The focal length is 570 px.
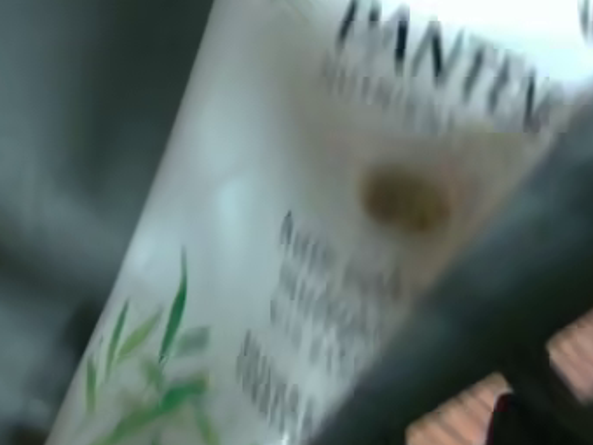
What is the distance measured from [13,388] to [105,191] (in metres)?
0.07

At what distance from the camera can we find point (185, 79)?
0.10m

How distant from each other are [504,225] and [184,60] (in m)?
0.07

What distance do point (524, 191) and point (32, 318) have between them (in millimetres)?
111

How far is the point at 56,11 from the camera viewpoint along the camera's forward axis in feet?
0.32

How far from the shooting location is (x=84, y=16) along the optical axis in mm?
97

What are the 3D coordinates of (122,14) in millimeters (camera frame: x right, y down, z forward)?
(-31, -37, 98)

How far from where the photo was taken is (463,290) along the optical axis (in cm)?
12.5

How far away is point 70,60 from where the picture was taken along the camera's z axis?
0.10 meters

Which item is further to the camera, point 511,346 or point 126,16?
point 511,346

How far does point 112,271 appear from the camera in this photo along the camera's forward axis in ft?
0.41

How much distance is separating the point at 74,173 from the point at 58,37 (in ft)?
0.09

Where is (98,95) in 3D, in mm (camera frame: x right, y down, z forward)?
(-38, -24, 105)

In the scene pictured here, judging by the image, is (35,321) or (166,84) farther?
(35,321)

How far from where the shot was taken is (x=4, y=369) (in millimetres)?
137

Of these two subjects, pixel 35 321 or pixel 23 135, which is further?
pixel 35 321

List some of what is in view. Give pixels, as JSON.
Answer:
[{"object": "white Pantene bottle", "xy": [356, 171]}]

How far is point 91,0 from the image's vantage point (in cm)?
9.6
